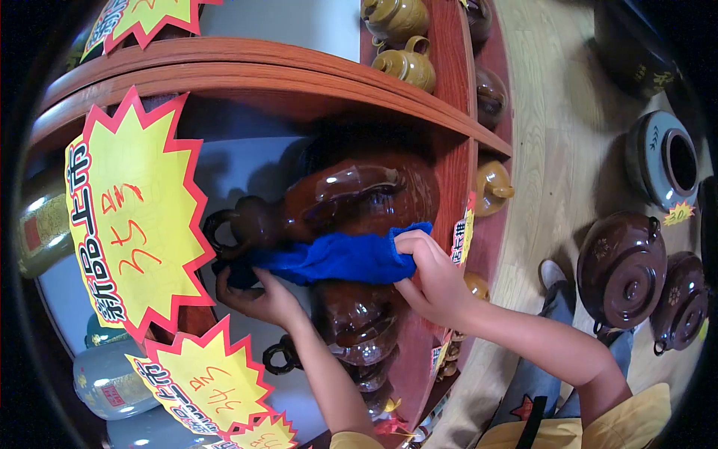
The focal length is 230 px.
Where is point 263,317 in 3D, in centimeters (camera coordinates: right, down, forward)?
(-13.3, 10.2, 25.7)

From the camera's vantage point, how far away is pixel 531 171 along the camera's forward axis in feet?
2.230

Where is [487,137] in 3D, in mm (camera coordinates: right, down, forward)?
(271, -225, 440)

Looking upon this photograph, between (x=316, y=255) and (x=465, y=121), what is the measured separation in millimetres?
333

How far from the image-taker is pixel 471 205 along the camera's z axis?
0.430 meters

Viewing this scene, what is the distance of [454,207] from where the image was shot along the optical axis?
0.432 meters

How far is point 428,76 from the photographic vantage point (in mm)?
323

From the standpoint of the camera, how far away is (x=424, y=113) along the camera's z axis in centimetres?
24.6

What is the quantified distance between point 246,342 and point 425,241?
0.618 ft

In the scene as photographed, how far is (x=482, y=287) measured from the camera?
85.5 cm

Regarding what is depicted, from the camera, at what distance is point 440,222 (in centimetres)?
46.4

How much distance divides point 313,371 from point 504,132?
3.055 feet

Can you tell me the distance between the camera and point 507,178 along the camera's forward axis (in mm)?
656

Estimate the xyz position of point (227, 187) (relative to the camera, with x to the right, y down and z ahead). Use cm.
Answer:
(-25.3, -8.8, 34.9)

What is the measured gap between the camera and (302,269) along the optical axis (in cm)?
27.6

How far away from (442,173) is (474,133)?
10.7 centimetres
